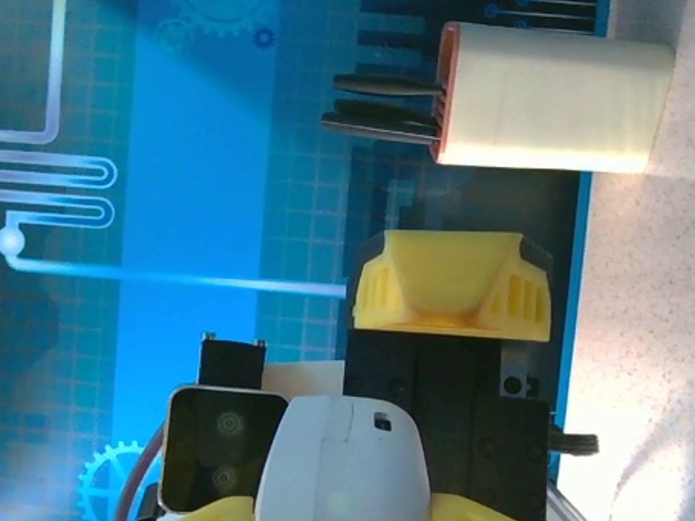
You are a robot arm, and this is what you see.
Which lies at the greater depth: point (x=669, y=221) or point (x=126, y=230)?
point (x=126, y=230)

Give me the direct distance from point (x=141, y=170) to point (x=669, y=221). Answer in mm. Digits only.
635

Does point (x=141, y=170) fall at a range of less than 600 mm from the camera? (Y/N)
N

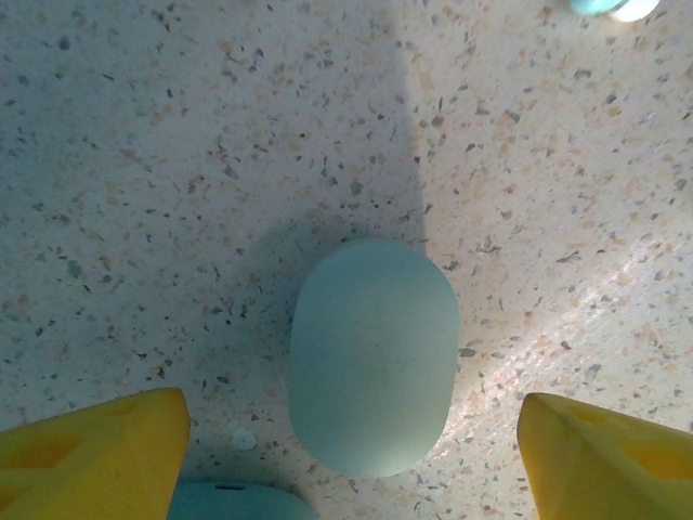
Give me the direct distance from point (x=645, y=451) to point (x=618, y=494). Answer in mm. Digits only.
10

Does point (x=523, y=257) fall at a range of less than 200 mm from the camera? (Y/N)
Y

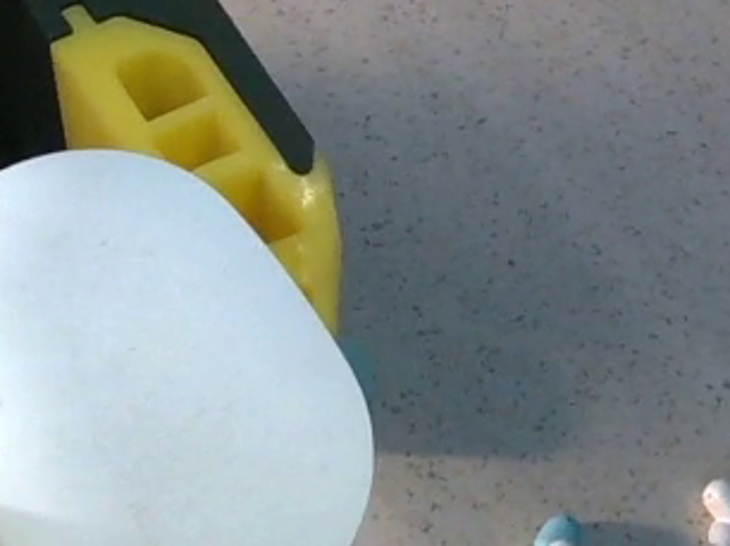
Give me the direct distance from point (x=359, y=342) to point (x=168, y=478). Answer in mm. Digits only.
296

Does point (x=359, y=342) fall at a range of less than 500 mm from the camera? (Y/N)
Y

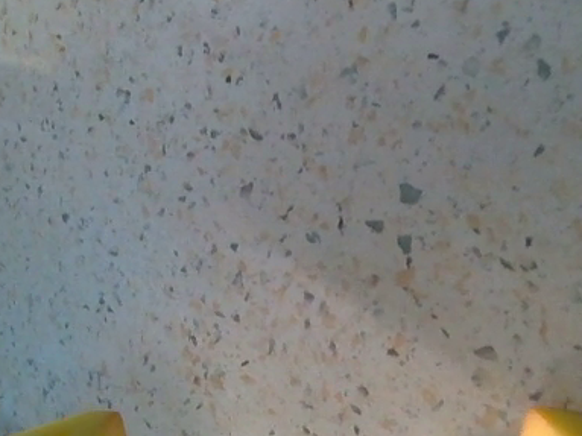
Give me the direct distance from point (x=550, y=104) to point (x=450, y=37). Answer in mm. Digits only.
20

Does point (x=467, y=132) fall at a range of less than 40 mm from the camera? (Y/N)
N

